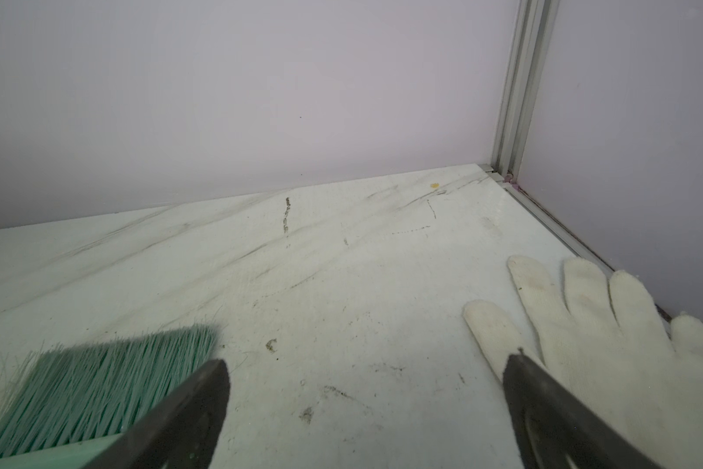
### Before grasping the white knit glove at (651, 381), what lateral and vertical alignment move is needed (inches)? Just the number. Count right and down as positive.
7.1, 3.4

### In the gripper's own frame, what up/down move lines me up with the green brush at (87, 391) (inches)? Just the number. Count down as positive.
4.0

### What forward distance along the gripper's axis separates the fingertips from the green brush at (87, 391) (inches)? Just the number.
2.4

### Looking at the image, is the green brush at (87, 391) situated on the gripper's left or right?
left

